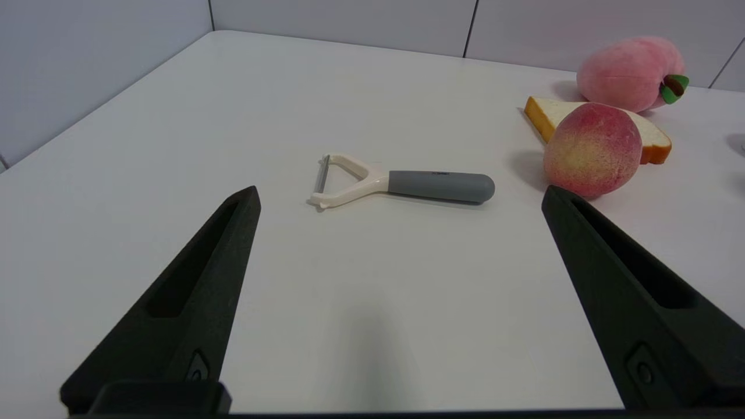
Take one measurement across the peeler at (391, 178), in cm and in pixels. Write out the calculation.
True size ≈ 13.7 cm
Endpoints: (316, 181), (488, 176)
Apparent size = sqrt((488 - 316)^2 + (181 - 176)^2) = 172 px
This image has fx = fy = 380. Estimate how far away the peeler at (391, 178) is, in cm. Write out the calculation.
Distance = focal length * true size / apparent size = 380 * 13.7 / 172 = 30.3 cm
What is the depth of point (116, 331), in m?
0.069
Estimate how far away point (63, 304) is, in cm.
20.0
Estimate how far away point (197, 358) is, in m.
0.074
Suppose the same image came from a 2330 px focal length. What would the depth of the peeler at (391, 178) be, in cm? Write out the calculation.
Distance = focal length * true size / apparent size = 2330 * 13.7 / 172 = 185.6 cm
